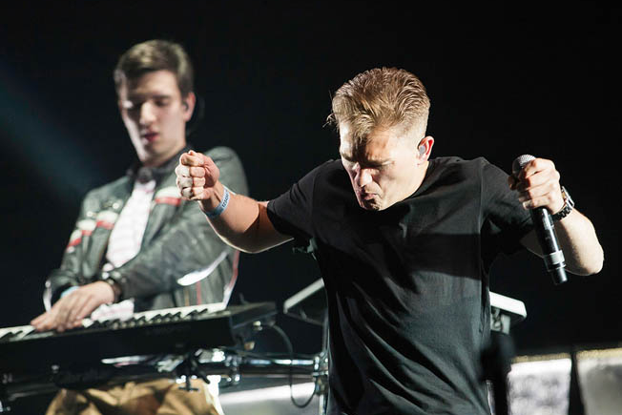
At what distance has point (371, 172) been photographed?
15.1ft

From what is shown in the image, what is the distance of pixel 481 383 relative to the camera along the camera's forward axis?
434 centimetres

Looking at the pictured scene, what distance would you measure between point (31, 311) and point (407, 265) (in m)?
7.77

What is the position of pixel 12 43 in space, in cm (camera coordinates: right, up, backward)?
(-218, 120, -1248)

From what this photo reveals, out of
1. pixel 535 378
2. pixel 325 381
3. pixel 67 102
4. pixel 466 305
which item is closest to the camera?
pixel 466 305

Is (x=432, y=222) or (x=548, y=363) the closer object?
(x=432, y=222)

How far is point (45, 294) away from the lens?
38.3ft

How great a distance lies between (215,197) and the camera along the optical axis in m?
4.92

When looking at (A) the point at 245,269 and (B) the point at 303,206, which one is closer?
(B) the point at 303,206

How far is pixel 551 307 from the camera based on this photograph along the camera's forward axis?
10.7 meters

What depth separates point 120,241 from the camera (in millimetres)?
10193

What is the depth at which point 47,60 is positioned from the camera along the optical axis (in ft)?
41.0

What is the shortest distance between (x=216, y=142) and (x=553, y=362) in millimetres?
3000

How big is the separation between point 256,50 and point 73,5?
1498 mm

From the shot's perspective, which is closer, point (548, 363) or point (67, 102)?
point (548, 363)

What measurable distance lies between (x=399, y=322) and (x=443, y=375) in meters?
0.19

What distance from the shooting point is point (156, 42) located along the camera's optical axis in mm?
11684

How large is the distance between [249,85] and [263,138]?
480mm

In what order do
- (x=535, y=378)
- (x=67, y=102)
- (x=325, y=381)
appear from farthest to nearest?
(x=67, y=102)
(x=535, y=378)
(x=325, y=381)

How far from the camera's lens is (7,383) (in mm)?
8104

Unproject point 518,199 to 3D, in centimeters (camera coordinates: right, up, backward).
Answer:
(55, 2, -451)

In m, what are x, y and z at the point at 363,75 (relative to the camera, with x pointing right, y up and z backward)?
(0.15, 0.37, -4.81)

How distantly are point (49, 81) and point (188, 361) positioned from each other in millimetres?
5163
